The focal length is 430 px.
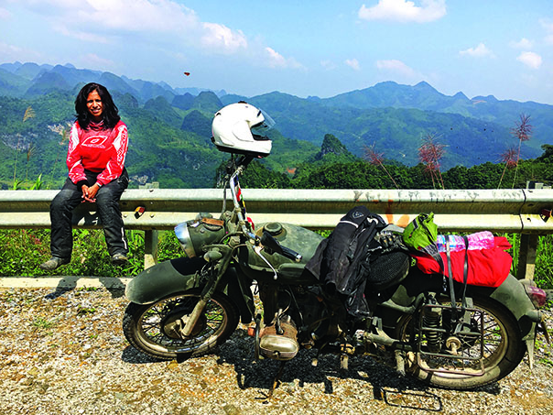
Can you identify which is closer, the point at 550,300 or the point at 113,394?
the point at 113,394

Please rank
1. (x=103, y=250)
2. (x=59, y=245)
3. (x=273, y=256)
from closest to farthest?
1. (x=273, y=256)
2. (x=59, y=245)
3. (x=103, y=250)

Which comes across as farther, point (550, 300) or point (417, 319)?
point (550, 300)

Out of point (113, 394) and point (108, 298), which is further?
point (108, 298)

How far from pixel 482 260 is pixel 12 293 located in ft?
13.4

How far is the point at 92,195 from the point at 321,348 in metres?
2.44

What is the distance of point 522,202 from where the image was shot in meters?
3.73

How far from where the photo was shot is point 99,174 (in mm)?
3995

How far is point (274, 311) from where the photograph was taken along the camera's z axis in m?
2.80

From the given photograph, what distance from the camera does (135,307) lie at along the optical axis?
2.98m

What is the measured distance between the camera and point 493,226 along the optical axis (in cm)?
378

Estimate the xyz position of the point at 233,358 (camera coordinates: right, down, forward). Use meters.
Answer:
(-0.32, 1.13, 3.21)

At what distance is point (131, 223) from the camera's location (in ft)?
13.1

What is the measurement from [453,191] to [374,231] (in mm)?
1565

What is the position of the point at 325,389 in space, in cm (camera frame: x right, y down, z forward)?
(33, 122, 289)

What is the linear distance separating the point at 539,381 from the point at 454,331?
2.81ft

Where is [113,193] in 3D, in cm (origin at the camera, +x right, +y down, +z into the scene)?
(-148, -13, 389)

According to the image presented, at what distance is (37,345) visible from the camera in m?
3.32

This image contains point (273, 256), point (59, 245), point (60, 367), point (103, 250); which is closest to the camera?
point (273, 256)

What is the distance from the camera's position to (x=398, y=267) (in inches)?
99.5

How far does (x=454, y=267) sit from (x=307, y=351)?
139 centimetres

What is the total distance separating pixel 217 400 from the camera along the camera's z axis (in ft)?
9.03

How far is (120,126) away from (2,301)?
195 centimetres
